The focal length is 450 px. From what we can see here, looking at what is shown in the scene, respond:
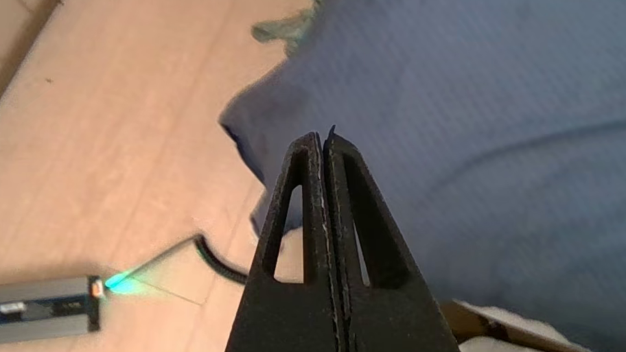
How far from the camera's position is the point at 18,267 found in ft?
2.779

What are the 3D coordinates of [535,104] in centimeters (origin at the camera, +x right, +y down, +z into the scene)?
(15.4, -5.0, 32.0)

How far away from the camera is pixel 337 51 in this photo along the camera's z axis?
0.333 meters

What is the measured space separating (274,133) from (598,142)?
24.4cm

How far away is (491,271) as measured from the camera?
0.397 meters

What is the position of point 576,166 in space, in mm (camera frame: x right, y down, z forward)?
(180, -7, 317)

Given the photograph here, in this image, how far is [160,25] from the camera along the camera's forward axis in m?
1.030

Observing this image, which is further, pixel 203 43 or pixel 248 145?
pixel 203 43

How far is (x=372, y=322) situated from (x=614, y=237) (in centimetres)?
32.2

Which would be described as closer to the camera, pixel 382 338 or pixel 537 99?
pixel 382 338

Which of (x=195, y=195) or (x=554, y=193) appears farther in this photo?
(x=195, y=195)

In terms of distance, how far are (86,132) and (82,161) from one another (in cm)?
6.6

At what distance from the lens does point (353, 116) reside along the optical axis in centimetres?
33.1

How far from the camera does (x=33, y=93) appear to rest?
954 mm

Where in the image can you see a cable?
(210, 259)

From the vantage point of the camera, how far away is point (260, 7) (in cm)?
106.5

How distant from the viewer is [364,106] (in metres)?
0.327

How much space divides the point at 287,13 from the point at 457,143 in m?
0.852
